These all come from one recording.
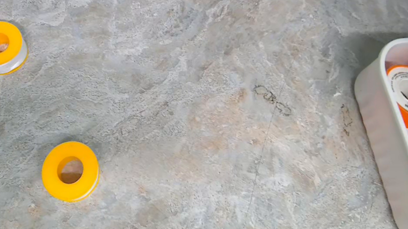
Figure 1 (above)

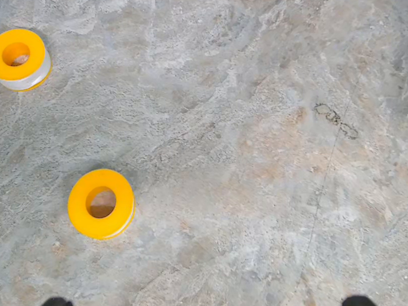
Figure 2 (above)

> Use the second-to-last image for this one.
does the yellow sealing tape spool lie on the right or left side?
left
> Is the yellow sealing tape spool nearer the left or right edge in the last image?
left
